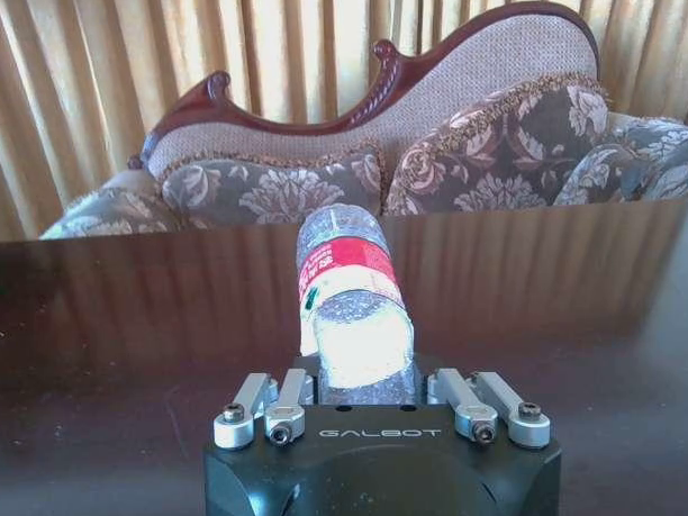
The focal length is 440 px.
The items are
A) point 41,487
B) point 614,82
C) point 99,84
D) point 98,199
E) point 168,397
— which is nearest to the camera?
point 41,487

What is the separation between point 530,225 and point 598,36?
2.186 metres

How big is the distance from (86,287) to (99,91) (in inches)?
76.55

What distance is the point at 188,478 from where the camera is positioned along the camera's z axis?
200 mm

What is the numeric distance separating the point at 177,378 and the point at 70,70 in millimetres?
2117

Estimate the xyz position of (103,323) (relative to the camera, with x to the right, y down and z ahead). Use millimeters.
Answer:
(-170, 46, 310)

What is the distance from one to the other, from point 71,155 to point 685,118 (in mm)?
3028

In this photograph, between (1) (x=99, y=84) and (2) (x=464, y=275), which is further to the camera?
(1) (x=99, y=84)

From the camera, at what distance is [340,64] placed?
78.44 inches

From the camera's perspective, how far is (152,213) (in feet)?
4.111

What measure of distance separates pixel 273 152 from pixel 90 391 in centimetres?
134.2

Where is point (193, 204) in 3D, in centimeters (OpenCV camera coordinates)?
(-44.1, -15.8, 130.1)

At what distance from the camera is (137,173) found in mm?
1469

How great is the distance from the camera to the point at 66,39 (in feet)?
5.979

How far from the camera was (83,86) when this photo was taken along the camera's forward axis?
191.1 cm

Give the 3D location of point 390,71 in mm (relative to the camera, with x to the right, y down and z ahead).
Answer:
(162, -649, 1545)

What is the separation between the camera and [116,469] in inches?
8.06

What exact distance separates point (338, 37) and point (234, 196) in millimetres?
1040

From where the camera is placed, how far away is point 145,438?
0.220m

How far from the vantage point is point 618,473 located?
0.197 meters

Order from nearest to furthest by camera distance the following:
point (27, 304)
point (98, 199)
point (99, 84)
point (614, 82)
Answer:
point (27, 304)
point (98, 199)
point (99, 84)
point (614, 82)

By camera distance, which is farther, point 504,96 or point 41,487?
point 504,96
